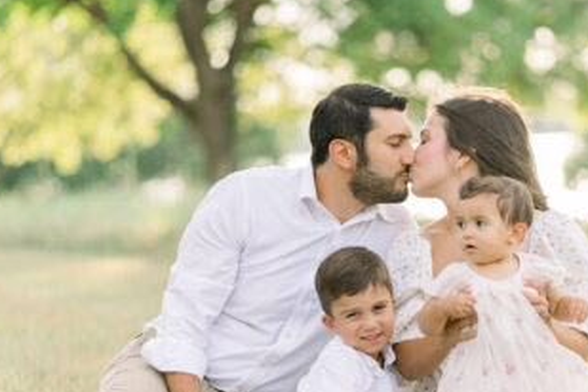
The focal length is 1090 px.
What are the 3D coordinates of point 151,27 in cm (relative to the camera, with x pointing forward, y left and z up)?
(2127, 270, 318)

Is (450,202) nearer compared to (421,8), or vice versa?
(450,202)

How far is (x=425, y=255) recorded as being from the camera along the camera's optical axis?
373 centimetres

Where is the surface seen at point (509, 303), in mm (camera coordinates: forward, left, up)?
(3391, -675, -336)

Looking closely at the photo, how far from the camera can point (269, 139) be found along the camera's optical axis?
35.3 meters

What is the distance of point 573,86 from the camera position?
16.7 m

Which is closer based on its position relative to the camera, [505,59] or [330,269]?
[330,269]

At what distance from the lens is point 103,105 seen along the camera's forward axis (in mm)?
22183

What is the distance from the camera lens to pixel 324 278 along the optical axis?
3614mm

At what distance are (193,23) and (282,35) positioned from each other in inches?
59.2

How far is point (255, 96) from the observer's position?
68.0 feet

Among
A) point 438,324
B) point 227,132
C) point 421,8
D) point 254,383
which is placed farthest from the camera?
point 227,132

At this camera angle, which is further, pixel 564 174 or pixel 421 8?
pixel 564 174

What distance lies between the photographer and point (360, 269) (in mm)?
3560

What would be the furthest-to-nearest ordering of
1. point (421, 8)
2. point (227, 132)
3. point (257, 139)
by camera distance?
point (257, 139)
point (227, 132)
point (421, 8)

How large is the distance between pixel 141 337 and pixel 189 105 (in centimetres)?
1370

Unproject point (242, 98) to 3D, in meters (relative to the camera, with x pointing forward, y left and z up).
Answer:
(20.85, 0.96, 1.83)

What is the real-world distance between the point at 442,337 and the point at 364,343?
0.90ft

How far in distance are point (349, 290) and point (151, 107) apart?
20599mm

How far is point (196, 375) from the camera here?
387 centimetres

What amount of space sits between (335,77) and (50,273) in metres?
8.20

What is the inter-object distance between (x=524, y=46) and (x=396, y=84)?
2.42 metres

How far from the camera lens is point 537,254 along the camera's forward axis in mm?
3736
